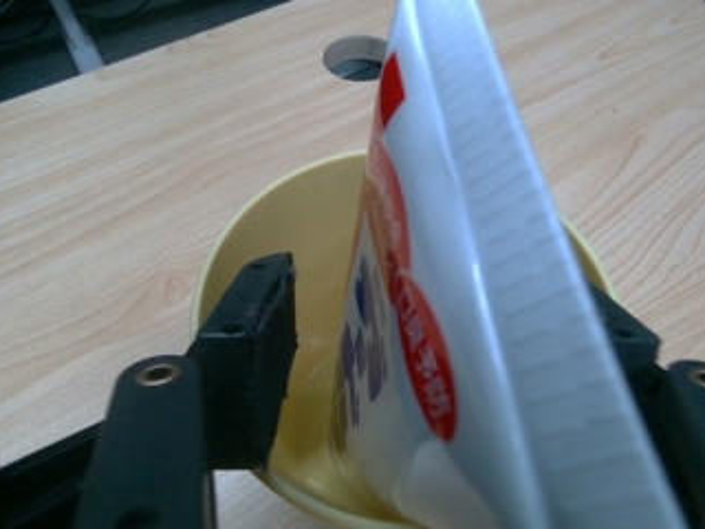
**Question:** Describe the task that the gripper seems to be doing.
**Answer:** The gripper seems to be putting a tube into a yellow container or taking it out.

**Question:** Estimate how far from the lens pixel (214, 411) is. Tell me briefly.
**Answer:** Roughly 7.6 centimetres.

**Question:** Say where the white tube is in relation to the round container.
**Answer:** The white tube is in or just above the yellow container.

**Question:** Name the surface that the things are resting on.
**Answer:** A light wood-grain tabletop

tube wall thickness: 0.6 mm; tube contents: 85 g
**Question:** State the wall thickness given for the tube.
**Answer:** 0.6 mm

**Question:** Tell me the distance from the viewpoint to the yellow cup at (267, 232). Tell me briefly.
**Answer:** 10.7 centimetres, roughly.

